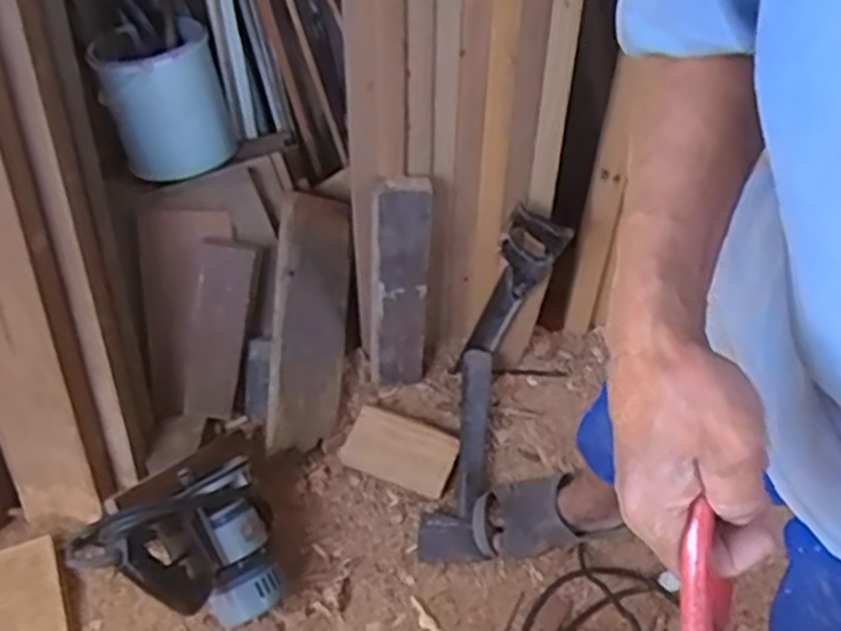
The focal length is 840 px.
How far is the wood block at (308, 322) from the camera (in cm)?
131.0
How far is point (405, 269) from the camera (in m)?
1.265
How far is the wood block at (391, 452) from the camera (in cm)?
133.5
